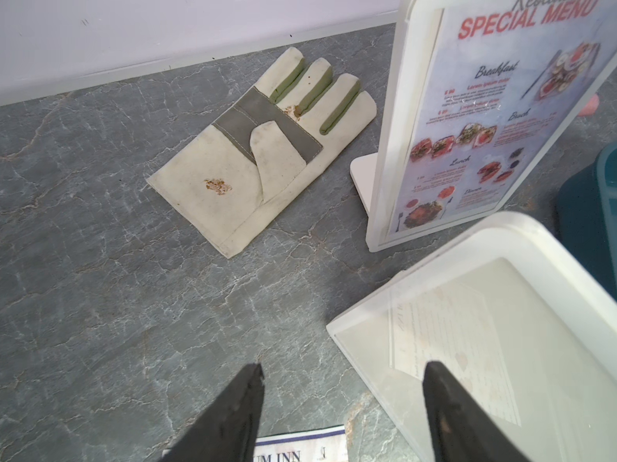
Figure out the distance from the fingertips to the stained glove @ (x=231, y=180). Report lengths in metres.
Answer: 0.260 metres
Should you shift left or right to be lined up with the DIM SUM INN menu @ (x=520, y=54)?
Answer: right
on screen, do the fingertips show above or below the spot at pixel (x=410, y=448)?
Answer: above
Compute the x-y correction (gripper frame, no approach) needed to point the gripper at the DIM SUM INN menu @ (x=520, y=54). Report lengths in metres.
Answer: right: 0.104 metres, up: 0.104 metres
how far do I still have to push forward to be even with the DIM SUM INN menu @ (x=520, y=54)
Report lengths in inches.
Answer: 4.5 inches
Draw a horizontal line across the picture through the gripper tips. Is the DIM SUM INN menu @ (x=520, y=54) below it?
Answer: no
